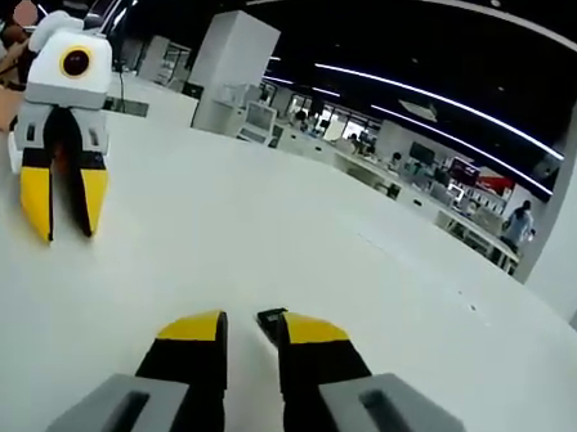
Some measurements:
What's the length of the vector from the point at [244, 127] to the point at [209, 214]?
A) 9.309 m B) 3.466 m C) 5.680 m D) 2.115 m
B) 3.466 m
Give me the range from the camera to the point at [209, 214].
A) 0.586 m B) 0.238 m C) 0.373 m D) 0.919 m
B) 0.238 m
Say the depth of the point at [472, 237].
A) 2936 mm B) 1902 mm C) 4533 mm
A) 2936 mm
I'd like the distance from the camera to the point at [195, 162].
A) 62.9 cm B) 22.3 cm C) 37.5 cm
C) 37.5 cm
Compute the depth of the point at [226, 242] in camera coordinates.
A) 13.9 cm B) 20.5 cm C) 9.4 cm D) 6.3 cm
B) 20.5 cm
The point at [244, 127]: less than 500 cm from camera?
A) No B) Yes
B) Yes
